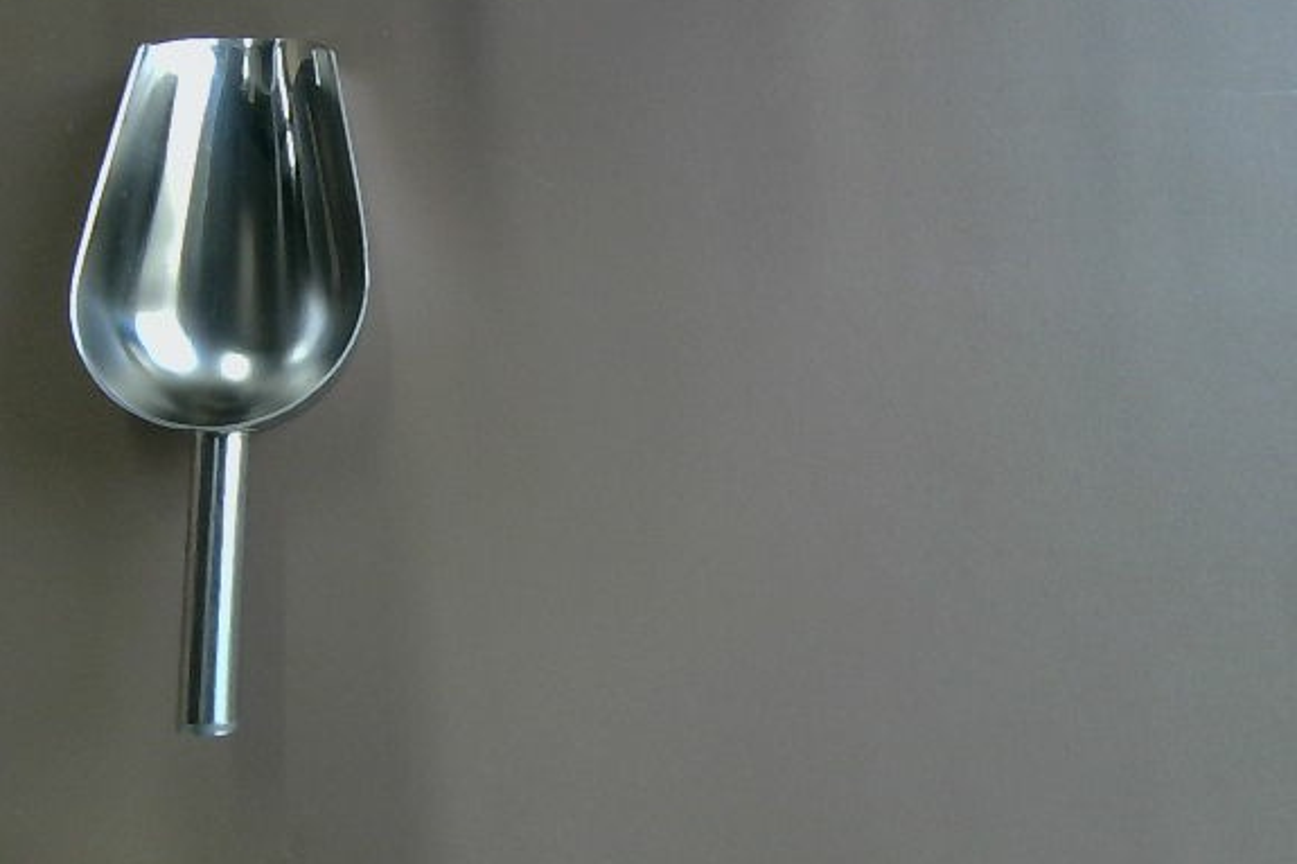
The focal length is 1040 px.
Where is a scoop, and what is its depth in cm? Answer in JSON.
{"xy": [222, 274], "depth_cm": 35.7}
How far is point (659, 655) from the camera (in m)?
0.379
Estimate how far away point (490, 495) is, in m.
0.379
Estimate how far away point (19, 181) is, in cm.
38.1
